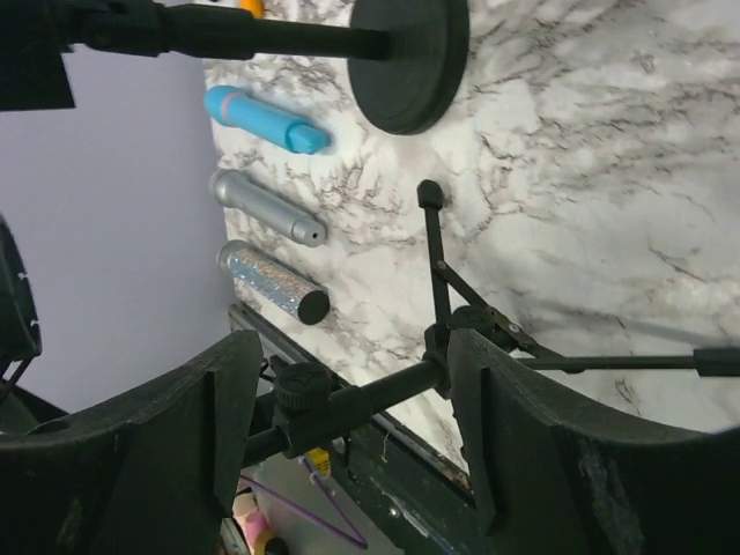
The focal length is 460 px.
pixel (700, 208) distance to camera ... 18.2 cm
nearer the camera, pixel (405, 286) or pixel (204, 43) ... pixel (204, 43)
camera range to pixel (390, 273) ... 37.3 cm
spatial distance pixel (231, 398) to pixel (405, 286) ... 25.2 cm
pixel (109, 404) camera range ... 8.8 cm
